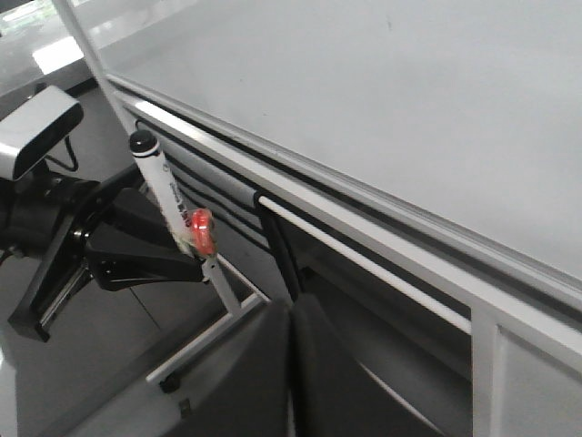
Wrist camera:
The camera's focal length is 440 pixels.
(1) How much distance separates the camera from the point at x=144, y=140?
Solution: approximately 23.1 cm
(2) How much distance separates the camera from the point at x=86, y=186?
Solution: approximately 30.4 cm
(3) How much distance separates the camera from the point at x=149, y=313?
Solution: approximately 111.2 cm
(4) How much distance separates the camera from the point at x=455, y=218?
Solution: approximately 28.4 cm
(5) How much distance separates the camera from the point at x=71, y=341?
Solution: approximately 101.9 cm
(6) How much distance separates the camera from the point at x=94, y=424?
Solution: approximately 115.7 cm
